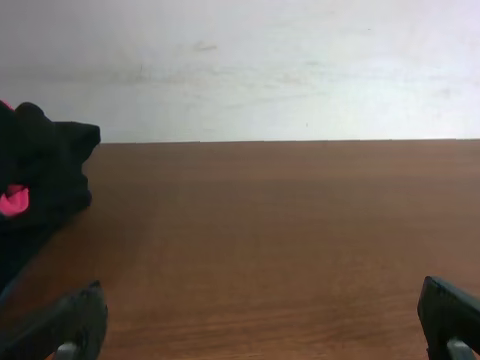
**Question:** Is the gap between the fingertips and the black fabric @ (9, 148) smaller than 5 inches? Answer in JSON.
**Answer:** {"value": false}

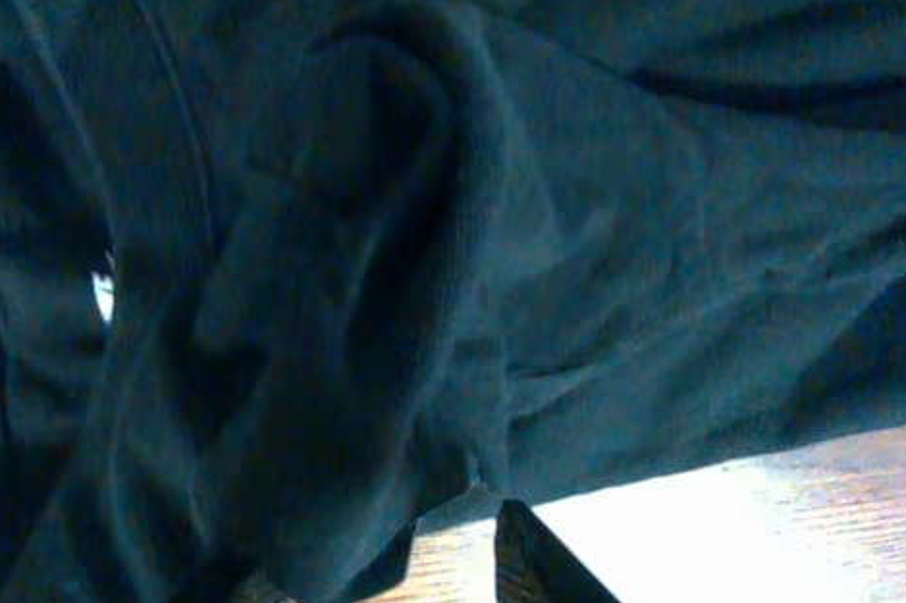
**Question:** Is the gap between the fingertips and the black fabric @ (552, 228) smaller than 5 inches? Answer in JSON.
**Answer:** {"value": true}

